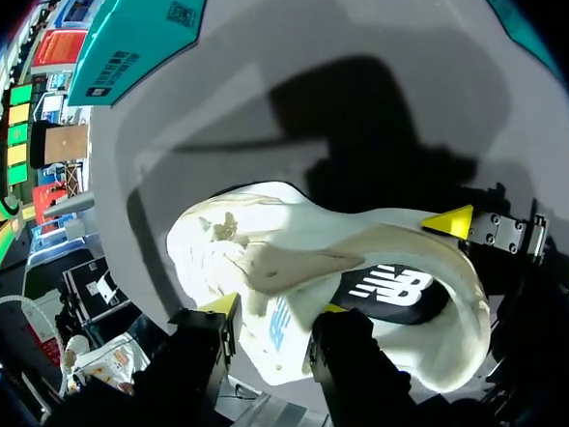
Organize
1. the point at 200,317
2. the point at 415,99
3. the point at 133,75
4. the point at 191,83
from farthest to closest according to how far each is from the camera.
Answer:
the point at 133,75, the point at 191,83, the point at 415,99, the point at 200,317

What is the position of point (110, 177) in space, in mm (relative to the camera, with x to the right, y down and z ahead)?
(-447, -98, 380)

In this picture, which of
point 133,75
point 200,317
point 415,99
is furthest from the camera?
point 133,75

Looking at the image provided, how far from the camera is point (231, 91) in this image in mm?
186

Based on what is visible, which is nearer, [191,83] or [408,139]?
[408,139]

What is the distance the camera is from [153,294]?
0.38m

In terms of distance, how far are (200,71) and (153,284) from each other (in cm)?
42.4

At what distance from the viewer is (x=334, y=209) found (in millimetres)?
171

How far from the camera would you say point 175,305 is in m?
0.34

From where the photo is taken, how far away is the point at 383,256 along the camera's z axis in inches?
3.42

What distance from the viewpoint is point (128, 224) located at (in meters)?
0.36

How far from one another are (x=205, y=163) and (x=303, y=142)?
121 millimetres

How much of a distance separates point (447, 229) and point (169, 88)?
0.35m

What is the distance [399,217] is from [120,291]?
2.14 metres

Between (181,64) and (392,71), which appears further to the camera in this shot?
(181,64)

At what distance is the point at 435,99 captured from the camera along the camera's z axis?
111mm

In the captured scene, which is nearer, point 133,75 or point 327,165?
point 327,165

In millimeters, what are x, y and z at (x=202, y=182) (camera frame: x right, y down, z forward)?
(-98, -38, 230)

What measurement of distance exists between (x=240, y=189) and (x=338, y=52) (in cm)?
16.2

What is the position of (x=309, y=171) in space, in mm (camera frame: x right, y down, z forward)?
(22, -36, 174)

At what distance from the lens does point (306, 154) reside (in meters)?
0.17

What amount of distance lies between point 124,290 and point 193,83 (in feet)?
2.33

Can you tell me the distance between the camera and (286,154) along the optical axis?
179 mm
